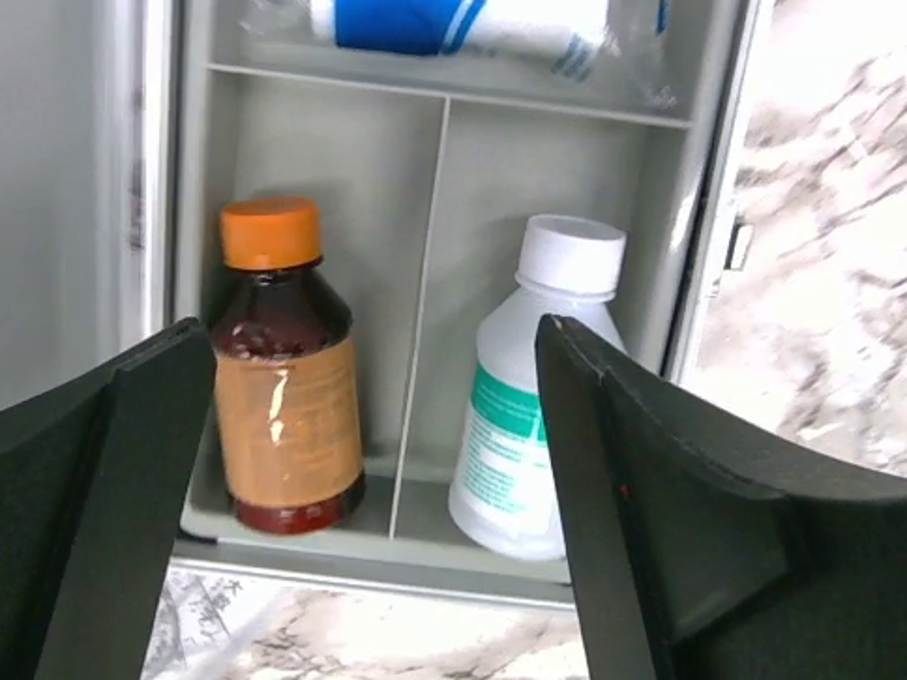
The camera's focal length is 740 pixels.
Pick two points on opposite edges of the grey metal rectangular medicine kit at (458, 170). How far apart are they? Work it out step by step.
Actual span ≈ 15.2 cm
Endpoints: (151, 138), (719, 198)
Apparent span = √((719 - 151)² + (198 - 138)²) = 571 px
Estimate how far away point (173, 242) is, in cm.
20.7
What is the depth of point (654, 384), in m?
0.102
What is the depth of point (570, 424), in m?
0.122
